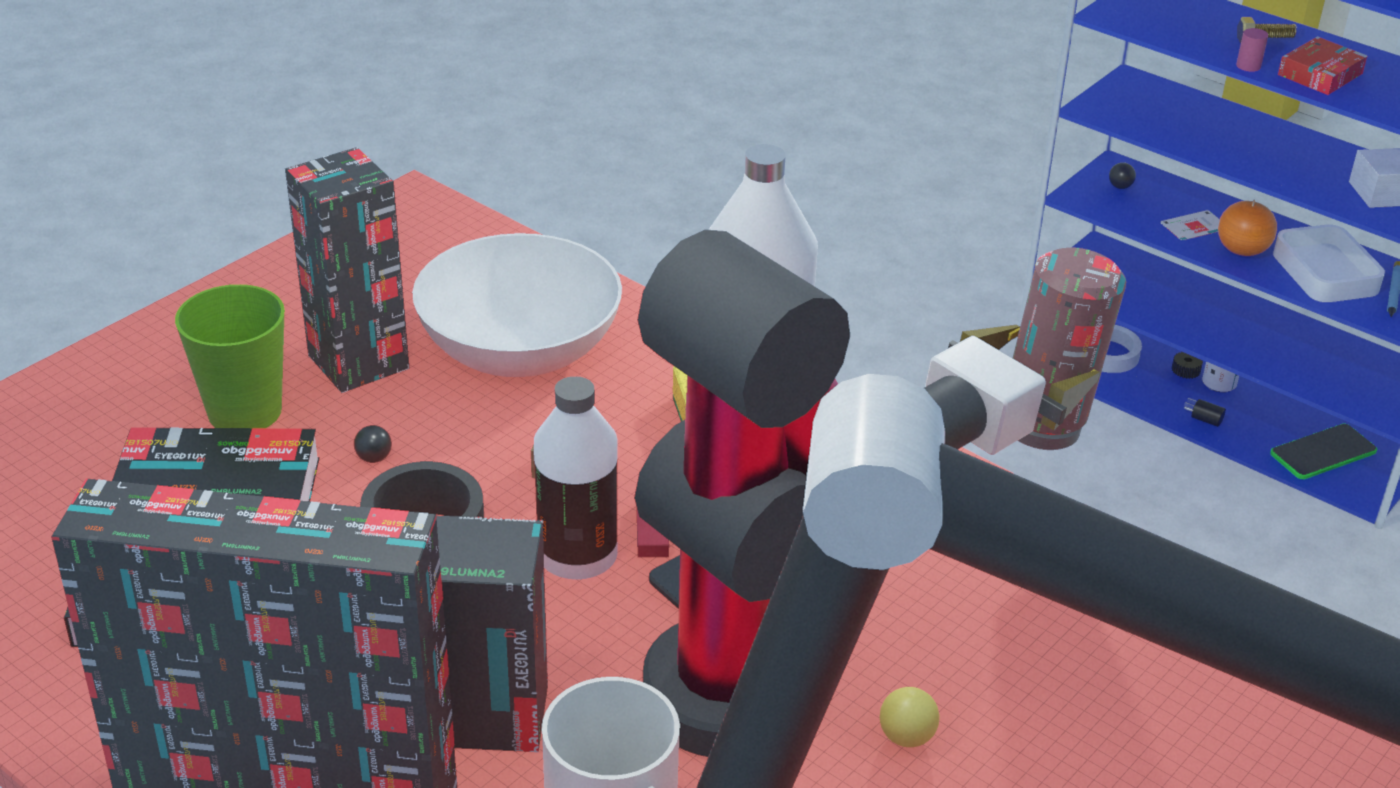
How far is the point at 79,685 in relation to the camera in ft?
4.553

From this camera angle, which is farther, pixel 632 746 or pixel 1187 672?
pixel 1187 672

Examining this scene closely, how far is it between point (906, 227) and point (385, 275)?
1807 millimetres

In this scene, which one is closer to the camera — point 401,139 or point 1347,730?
point 1347,730

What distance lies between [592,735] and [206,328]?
0.568 m

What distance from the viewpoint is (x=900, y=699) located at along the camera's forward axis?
134.1cm

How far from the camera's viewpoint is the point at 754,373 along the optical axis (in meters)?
1.134

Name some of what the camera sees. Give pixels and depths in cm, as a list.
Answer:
- bowl (517, 302): 177.4 cm
- bottle (577, 484): 143.2 cm

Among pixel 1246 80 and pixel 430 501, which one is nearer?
pixel 430 501

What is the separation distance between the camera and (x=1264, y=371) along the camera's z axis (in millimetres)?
2738

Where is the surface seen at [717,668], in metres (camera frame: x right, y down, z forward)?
(0.012, 0.192, 1.324)

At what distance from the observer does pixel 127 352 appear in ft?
5.624

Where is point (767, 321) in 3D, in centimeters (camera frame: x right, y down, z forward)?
(4.0, -4.3, 112.8)

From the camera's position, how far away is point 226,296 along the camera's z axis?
1623mm

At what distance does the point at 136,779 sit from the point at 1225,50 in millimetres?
1860

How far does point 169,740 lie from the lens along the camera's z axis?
121.0 centimetres

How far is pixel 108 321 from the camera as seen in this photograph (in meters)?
3.030

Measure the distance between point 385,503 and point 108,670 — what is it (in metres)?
0.368
